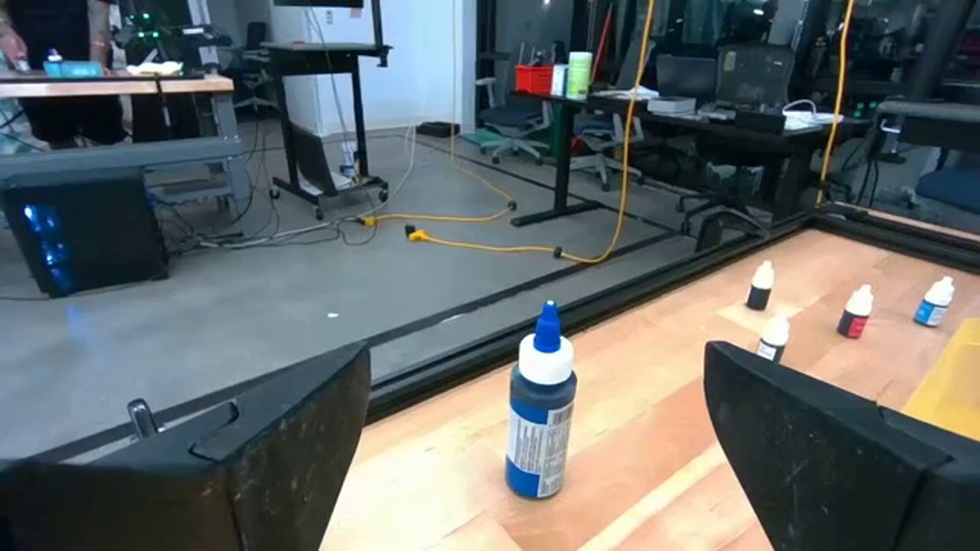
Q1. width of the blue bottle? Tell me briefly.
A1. roughly 32 mm

